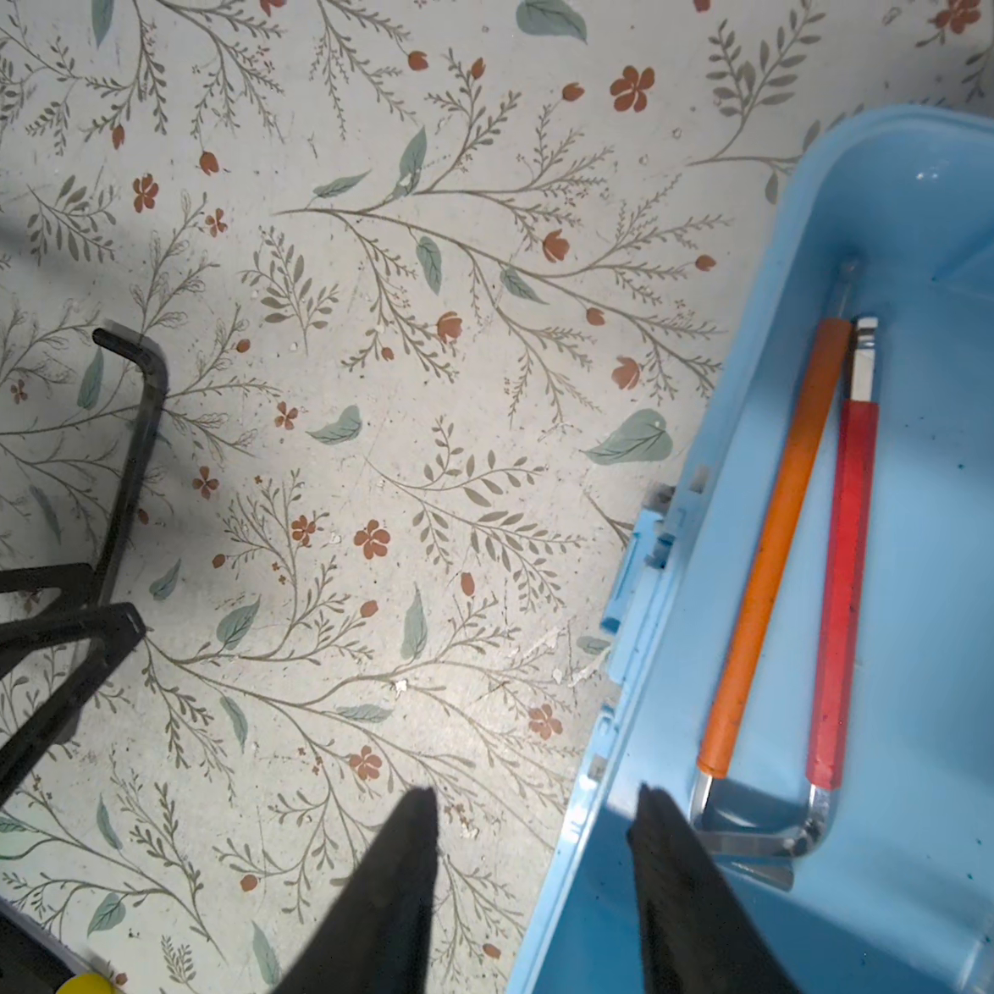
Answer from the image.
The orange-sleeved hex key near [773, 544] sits 20.1 centimeters from the camera.
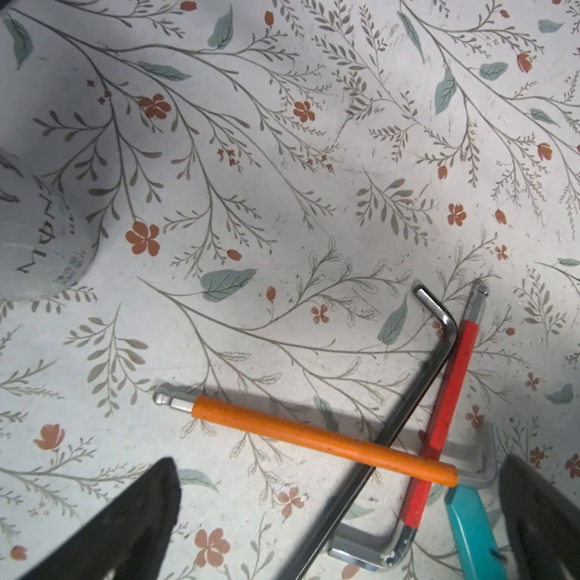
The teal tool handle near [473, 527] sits 20.7 centimeters from the camera.
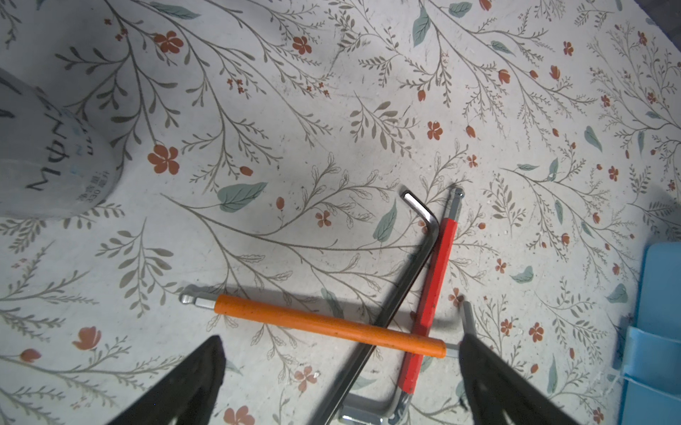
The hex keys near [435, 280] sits 18.8 centimeters from the camera.
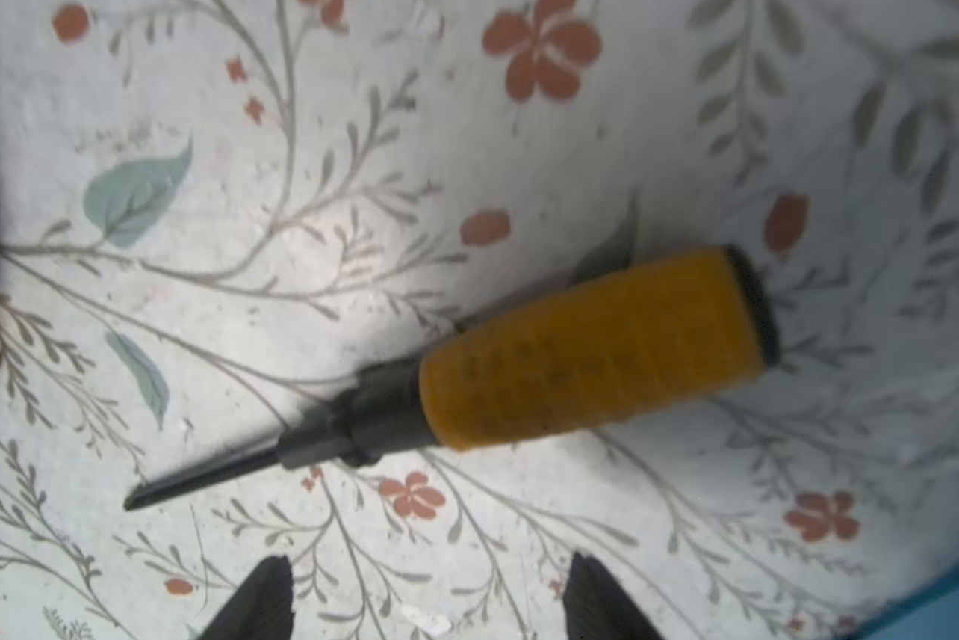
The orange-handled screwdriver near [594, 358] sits 7.9 centimeters from the camera.
